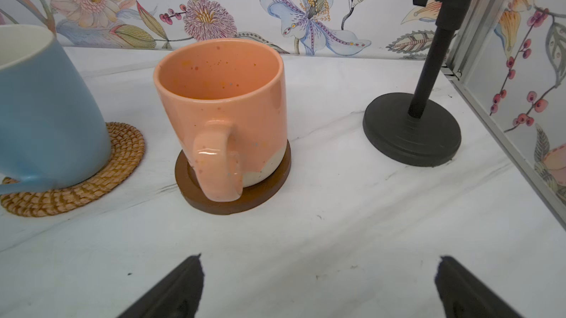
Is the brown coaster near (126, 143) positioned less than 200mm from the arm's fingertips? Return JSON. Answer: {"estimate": false}
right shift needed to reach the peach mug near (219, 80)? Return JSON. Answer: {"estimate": false}
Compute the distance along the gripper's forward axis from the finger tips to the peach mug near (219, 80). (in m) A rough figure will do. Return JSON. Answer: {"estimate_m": 0.15}
